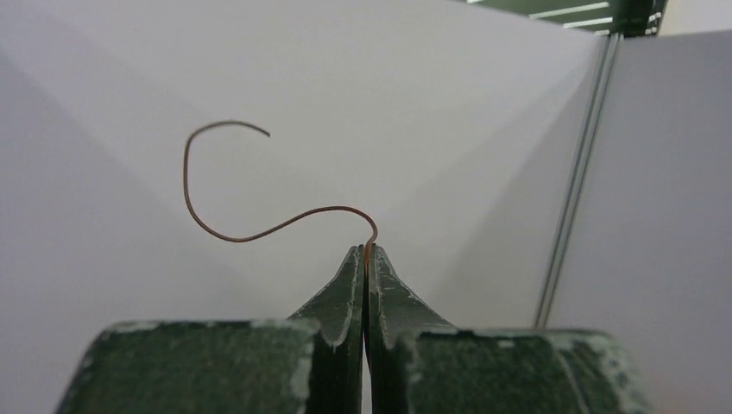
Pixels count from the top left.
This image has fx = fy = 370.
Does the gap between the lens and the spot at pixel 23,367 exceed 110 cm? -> No
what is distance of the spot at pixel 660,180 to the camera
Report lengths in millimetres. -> Around 795 mm
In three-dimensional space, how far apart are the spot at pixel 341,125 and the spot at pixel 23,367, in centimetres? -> Around 61.8 cm
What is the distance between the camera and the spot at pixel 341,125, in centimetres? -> Around 66.1 cm
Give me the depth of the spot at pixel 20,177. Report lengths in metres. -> Around 0.485 m
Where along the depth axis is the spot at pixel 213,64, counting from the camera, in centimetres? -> Around 54.7 cm
